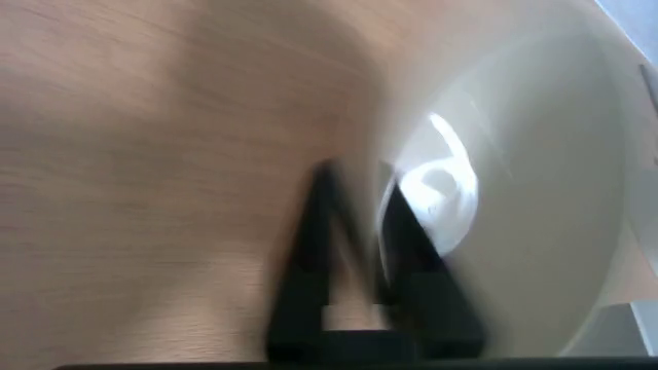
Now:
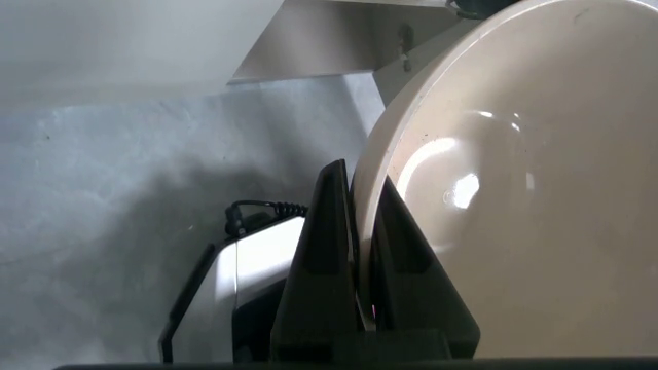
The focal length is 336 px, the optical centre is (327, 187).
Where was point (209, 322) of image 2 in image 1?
out of view
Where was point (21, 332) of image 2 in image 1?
out of view
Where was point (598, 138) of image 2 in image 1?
out of view
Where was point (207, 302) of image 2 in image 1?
out of view
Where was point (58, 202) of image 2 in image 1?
out of view
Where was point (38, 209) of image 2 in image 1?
out of view
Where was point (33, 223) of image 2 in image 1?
out of view
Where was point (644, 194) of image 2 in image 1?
out of view
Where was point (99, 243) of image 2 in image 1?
out of view
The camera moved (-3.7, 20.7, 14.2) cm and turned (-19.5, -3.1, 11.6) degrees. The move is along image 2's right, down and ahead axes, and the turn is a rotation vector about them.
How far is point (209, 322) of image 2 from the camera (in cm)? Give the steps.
Same point in image 1: out of view, so can't triangulate
Depth ≈ 48.0 cm
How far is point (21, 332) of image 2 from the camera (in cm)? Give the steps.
Same point in image 1: out of view, so can't triangulate
Depth ≈ 55.9 cm
